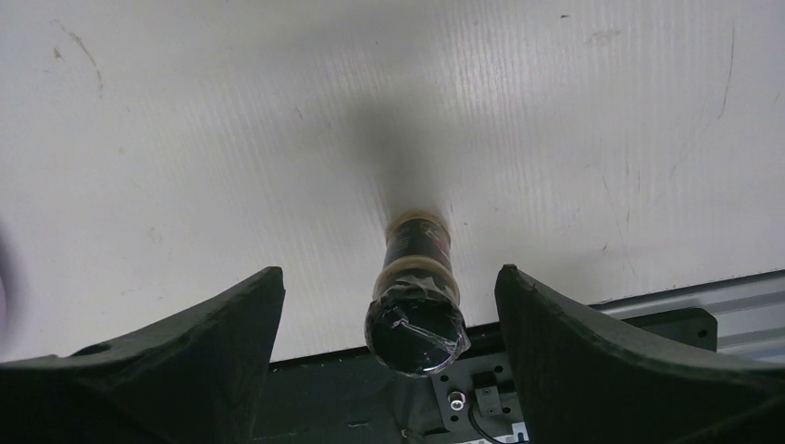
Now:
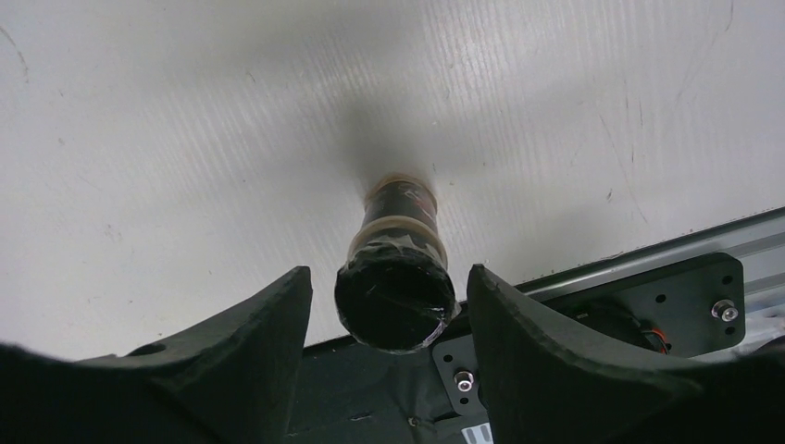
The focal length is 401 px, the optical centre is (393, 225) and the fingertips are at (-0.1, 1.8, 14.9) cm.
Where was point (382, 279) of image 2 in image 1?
[407, 315]
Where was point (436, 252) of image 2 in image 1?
[453, 293]
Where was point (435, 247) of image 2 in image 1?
[452, 289]
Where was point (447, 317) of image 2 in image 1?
[458, 351]
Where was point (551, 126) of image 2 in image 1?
[559, 183]
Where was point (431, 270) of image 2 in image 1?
[450, 311]
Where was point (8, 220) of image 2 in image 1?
[63, 214]
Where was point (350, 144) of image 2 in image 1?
[375, 176]
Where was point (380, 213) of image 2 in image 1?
[404, 251]
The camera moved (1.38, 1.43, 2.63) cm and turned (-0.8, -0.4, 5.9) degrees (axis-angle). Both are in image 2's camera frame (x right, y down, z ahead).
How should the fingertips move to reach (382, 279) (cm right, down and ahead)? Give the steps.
In image 1: (407, 315)
Lens distortion: small
Corrected for the turn = (407, 315) rotated by (0.8, 0.4, -5.9) degrees = (419, 307)
Shift in x = 419 − 382 = 37 px
Pixels from centre = 419 − 393 = 26 px
Depth = (focal length × move right − pixels from centre × move ahead) ÷ shift = (401 × 1.38 − 26 × 2.63) ÷ 37 = (553.38 − 68.38) ÷ 37 = 485 ÷ 37 = 13.1 cm
Right of the camera = (x − centre x) × depth ÷ focal length = (382 − 393) × 13.1 ÷ 401 = -0.4 cm
Down from the camera = (y − centre y) × depth ÷ focal length = (279 − 225) × 13.1 ÷ 401 = 1.8 cm
From the fingertips = (right, down, depth) − fingertips = (-0.4, 1.8, 13.1) − (-0.1, 1.8, 14.9) = (-0.3, 0.0, -1.8) cm
Between the fingers? maybe
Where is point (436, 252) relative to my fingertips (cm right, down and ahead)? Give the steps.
In image 1: (453, 293)
Lens distortion: small
Corrected for the turn = (453, 293) rotated by (0.8, 0.4, -5.9) degrees = (462, 281)
Shift in y = 281 − 252 = 29 px
Pixels from centre = 281 − 225 = 56 px
Depth = (focal length × move down − pixels from centre × move ahead) ÷ shift = (401 × 1.43 − 56 × 2.63) ÷ 29 = (573.43 − 147.28) ÷ 29 = 426.15 ÷ 29 = 14.7 cm
Right of the camera = (x − centre x) × depth ÷ focal length = (436 − 393) × 14.7 ÷ 401 = 1.6 cm
Down from the camera = (y − centre y) × depth ÷ focal length = (252 − 225) × 14.7 ÷ 401 = 1.0 cm
From the fingertips = (right, down, depth) − fingertips = (1.6, 1.0, 14.7) − (-0.1, 1.8, 14.9) = (1.7, -0.8, -0.2) cm
Between the fingers? yes
